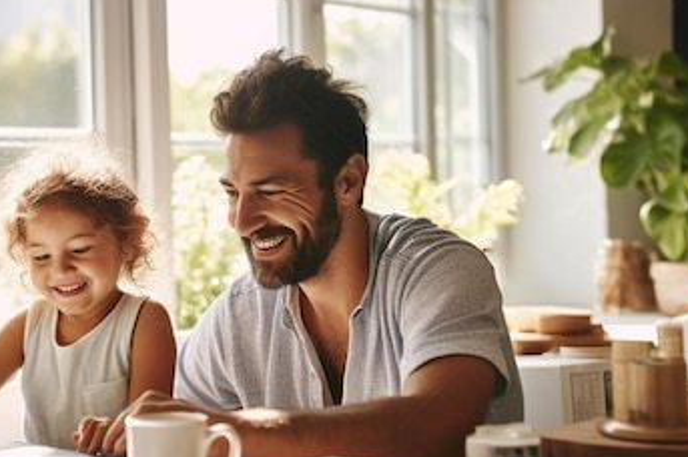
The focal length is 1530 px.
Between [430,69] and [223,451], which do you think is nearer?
[223,451]

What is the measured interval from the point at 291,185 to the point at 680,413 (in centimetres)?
73

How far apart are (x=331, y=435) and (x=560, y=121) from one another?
9.39ft

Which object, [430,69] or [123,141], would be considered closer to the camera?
[123,141]

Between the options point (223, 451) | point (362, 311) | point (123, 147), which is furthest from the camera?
point (123, 147)

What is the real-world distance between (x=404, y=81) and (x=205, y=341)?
2.20 meters

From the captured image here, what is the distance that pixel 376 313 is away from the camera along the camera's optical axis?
2.29 meters

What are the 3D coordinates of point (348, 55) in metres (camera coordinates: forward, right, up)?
(4.26, 0.01, 0.48)

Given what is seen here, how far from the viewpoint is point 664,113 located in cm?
446

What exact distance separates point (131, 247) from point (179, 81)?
3.87ft

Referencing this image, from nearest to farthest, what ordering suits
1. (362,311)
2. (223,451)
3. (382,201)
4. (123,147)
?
(223,451), (362,311), (123,147), (382,201)

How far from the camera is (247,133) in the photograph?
90.6 inches

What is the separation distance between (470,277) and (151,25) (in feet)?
5.17

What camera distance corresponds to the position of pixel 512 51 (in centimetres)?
491

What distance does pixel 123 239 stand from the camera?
8.17ft

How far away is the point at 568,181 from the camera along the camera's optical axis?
4.80 meters

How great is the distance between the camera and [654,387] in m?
1.81

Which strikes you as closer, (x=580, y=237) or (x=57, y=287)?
(x=57, y=287)

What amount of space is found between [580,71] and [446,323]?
9.20 feet

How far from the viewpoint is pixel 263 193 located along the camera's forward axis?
2.28m

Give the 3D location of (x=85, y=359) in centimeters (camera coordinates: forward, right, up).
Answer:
(244, -42, -21)

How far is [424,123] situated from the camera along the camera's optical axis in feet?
14.9

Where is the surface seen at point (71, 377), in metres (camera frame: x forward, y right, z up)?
(2.44, -0.44, -0.24)
